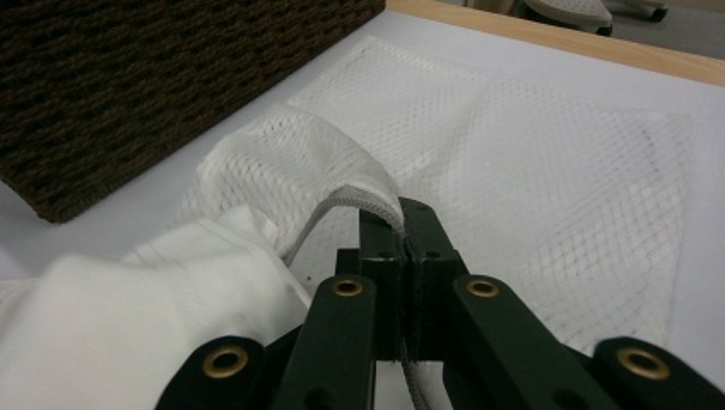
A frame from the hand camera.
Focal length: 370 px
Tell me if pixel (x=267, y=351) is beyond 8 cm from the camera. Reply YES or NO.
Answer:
NO
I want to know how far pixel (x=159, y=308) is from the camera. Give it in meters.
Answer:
Somewhere near 0.134 m.
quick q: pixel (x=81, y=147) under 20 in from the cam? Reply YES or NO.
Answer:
YES
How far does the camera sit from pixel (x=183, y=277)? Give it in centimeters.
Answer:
Estimated at 14.2 cm.
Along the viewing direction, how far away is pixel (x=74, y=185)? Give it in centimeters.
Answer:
That's 22.4 cm.
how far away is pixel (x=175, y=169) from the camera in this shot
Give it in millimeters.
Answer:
Roughly 258 mm.
